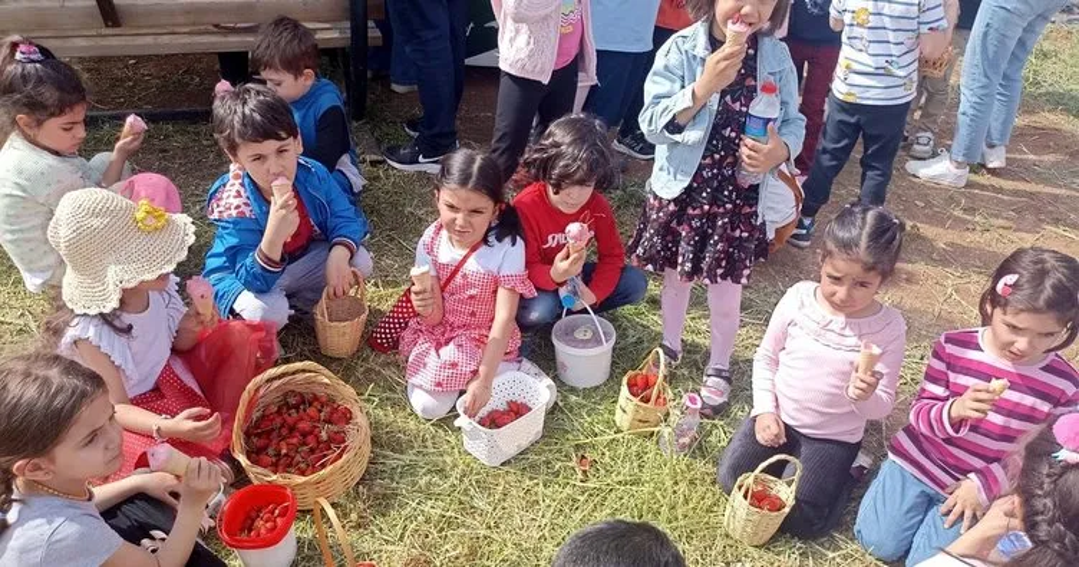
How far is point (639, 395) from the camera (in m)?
3.711
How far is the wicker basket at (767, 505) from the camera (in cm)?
321.3
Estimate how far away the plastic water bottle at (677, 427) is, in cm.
363.3
